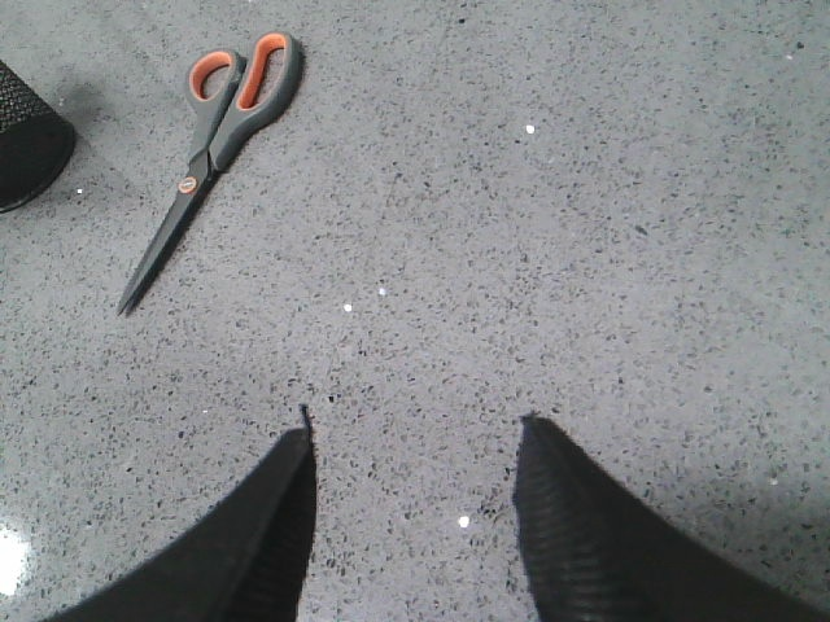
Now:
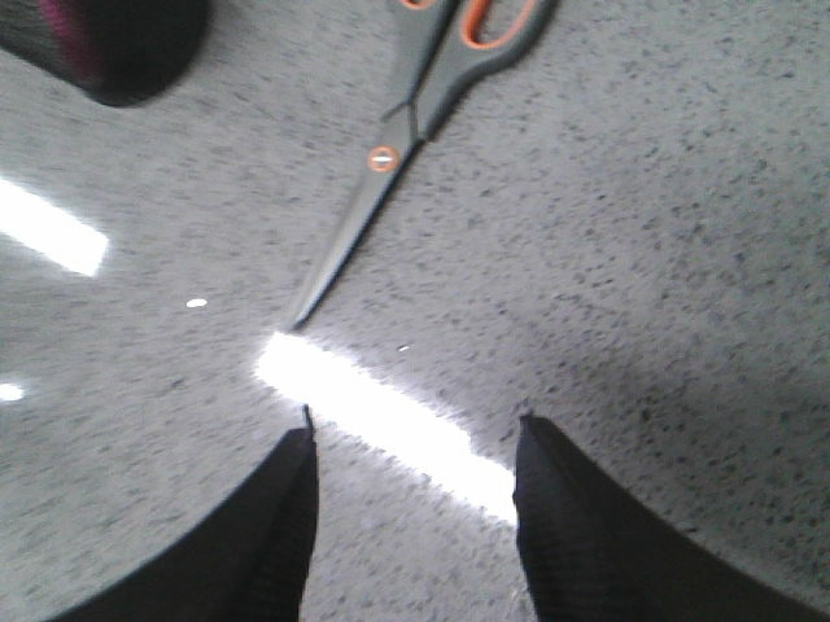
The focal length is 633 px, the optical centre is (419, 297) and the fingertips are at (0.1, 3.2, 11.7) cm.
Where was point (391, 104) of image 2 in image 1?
[193, 153]
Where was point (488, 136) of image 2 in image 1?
[262, 161]
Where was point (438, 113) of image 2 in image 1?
[226, 152]
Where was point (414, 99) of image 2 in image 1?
[208, 147]
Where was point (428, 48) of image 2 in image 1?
[216, 119]
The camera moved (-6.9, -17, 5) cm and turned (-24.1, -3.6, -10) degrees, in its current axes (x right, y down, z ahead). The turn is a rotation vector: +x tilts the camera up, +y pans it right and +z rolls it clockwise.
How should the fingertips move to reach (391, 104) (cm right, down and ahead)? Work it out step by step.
Same point in image 1: (193, 153)
Lens distortion: small
With the camera's turn undone = (193, 153) rotated by (24.1, 3.6, 10) degrees = (251, -216)
Disparity in y = -216 - 104 = -320 px
Pixels from centre = -216 - 297 = -513 px
Depth = (focal length × move down - pixels from centre × move ahead) / disparity = (633 × (-17) - (-513) × 5) / (-320) = (-10761 - (-2565)) / (-320) = -8196 / (-320) = 25.6 cm
Right of the camera = (x - centre x) × depth / focal length = (391 - 419) × 25.6 / 633 = -1.1 cm
Down from the camera = (y - centre y) × depth / focal length = (104 - 297) × 25.6 / 633 = -7.8 cm
From the fingertips = (right, down, depth) - fingertips = (-1.1, -7.8, 25.6) - (0.1, 3.2, 11.7) = (-1.2, -11.0, 13.9) cm
Between the fingers? no
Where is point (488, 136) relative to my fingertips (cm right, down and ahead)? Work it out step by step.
Same point in image 1: (262, 161)
Lens distortion: small
With the camera's turn undone = (262, 161) rotated by (24.1, 3.6, 10) degrees = (332, -191)
Disparity in y = -191 - 136 = -327 px
Pixels from centre = -191 - 297 = -488 px
Depth = (focal length × move down - pixels from centre × move ahead) / disparity = (633 × (-17) - (-488) × 5) / (-327) = (-10761 - (-2440)) / (-327) = -8321 / (-327) = 25.4 cm
Right of the camera = (x - centre x) × depth / focal length = (488 - 419) × 25.4 / 633 = 2.8 cm
Down from the camera = (y - centre y) × depth / focal length = (136 - 297) × 25.4 / 633 = -6.5 cm
From the fingertips = (right, down, depth) - fingertips = (2.8, -6.5, 25.4) - (0.1, 3.2, 11.7) = (2.7, -9.7, 13.7) cm
Between the fingers? no
